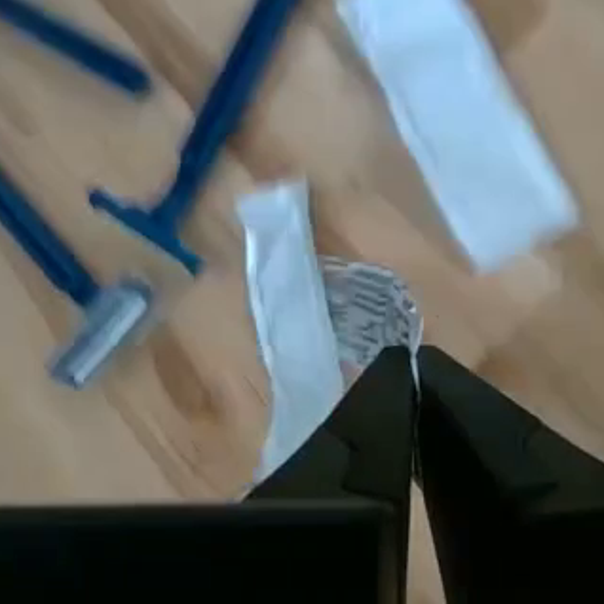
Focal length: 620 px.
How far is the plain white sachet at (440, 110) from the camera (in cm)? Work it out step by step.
Physical size ≈ 2.9 cm
Edges: (401, 132), (505, 76)
Apparent size = √((505 − 401)² + (132 − 76)²) = 118 px
Depth = focal length × physical size ÷ apparent size = 620 × 2.9 ÷ 118 = 15.2 cm
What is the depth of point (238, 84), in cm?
17.6
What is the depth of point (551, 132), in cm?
14.9
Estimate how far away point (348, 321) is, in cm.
17.3
